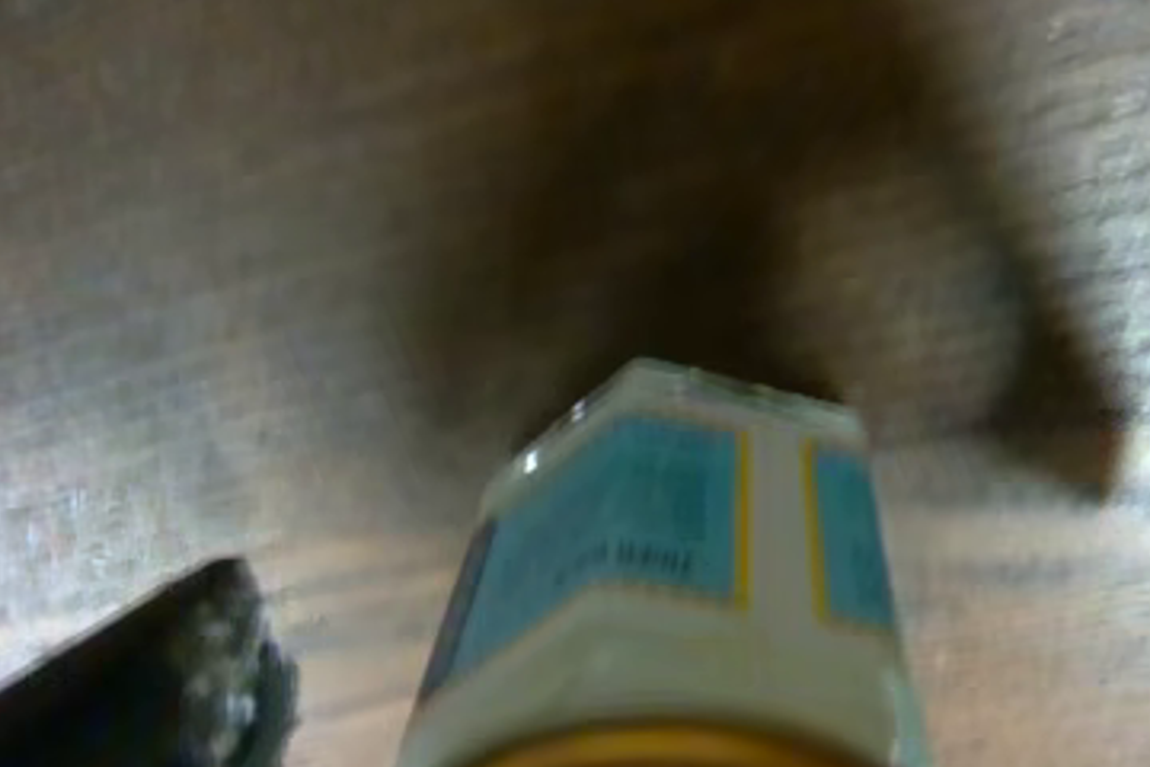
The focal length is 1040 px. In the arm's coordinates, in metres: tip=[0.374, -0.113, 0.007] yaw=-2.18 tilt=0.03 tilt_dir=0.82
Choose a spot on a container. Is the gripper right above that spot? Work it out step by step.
Container: pixel (666, 666)
Spot straight below the gripper: (684, 505)
Offset right in the image: about 0.001 m
Offset up in the image: about 0.020 m, ignoring height (the point only appears below the landing spot because of the viewpoint)
Image right, in the arm's axes = (cos(yaw), sin(yaw)) = (cos(-2.18), sin(-2.18)) = (-0.572, -0.820)
Image up, in the arm's axes = (-sin(yaw), cos(yaw)) = (0.820, -0.572)
Move = offset right * image right + offset up * image up = 0.001 * (-0.572, -0.820) + 0.020 * (0.820, -0.572) = (0.016, -0.012) m
Target = tip + move = (0.374, -0.113) + (0.016, -0.012) = (0.390, -0.125) m
Length of the move = sqrt(0.016^2 + (-0.012)^2) = 0.02000 m
Lined up (within 0.02 m)? 0.02000 >= 0.02, so no
